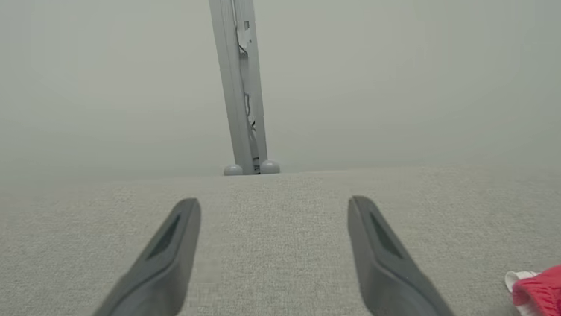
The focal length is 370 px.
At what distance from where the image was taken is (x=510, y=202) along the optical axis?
1.136 ft

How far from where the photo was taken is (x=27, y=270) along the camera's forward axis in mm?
285

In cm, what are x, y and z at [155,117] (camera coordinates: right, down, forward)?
(-24.1, -7.8, 69.9)

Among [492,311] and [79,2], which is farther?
[79,2]

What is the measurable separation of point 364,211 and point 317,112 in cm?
60.5

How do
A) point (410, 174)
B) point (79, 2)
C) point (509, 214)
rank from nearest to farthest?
point (509, 214), point (410, 174), point (79, 2)

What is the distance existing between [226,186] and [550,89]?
603mm

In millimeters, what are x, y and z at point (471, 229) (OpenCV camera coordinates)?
(159, 60, 308)

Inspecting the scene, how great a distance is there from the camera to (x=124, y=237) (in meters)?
0.32

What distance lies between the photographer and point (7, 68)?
66.5 centimetres

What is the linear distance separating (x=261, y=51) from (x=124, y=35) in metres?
0.24

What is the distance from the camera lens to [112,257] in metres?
0.29

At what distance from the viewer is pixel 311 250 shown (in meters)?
0.29

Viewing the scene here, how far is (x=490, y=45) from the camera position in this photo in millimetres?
624

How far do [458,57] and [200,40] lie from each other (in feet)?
1.44

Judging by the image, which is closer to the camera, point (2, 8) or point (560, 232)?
point (560, 232)

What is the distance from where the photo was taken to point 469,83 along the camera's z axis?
25.74 inches

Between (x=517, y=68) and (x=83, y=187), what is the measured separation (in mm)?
699

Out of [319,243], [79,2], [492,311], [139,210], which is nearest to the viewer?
[492,311]

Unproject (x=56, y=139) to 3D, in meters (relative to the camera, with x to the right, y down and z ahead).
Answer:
(-0.454, -0.037, 0.726)

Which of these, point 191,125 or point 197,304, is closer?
point 197,304

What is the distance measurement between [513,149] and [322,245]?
0.58 m

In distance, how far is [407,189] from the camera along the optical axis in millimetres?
379
